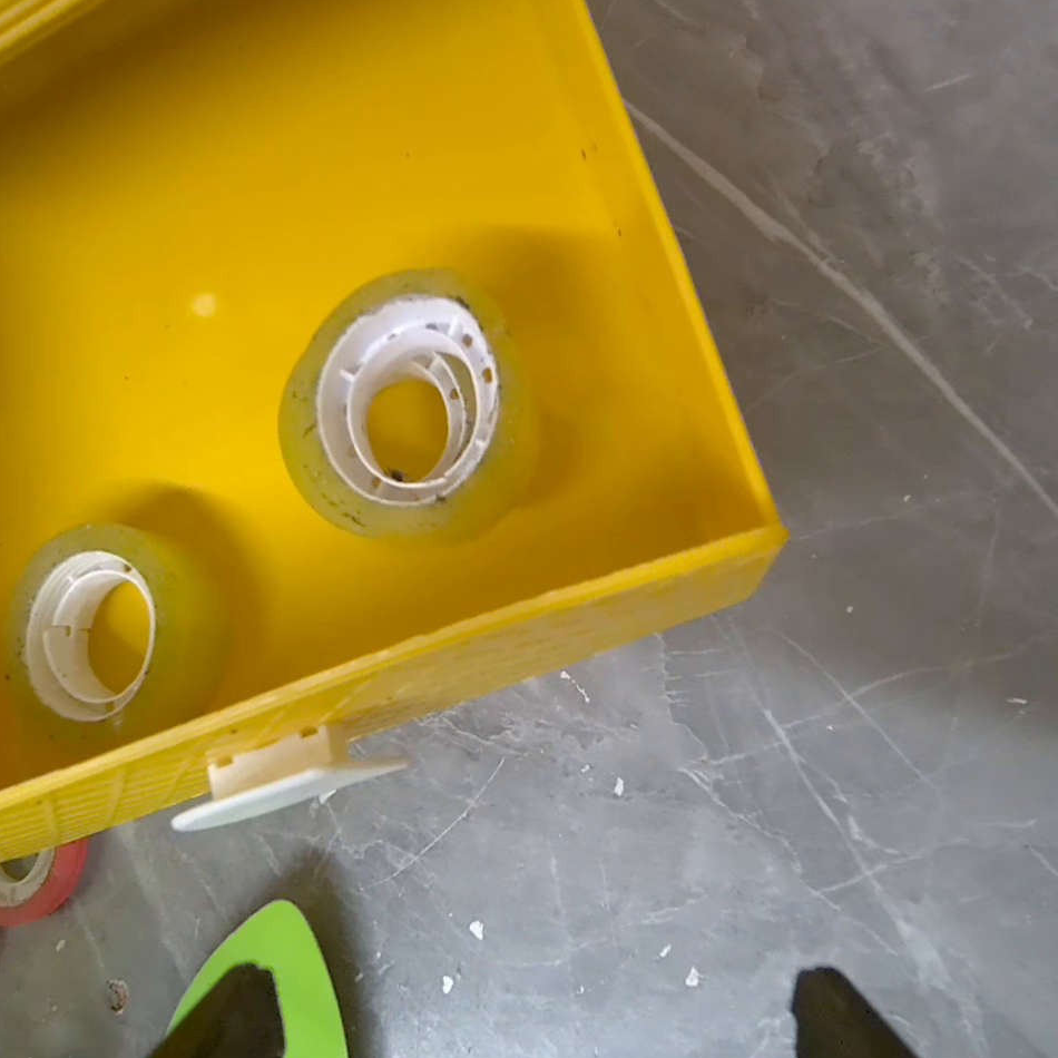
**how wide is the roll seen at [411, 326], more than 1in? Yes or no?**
Yes

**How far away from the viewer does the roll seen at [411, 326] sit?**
Around 6.0in

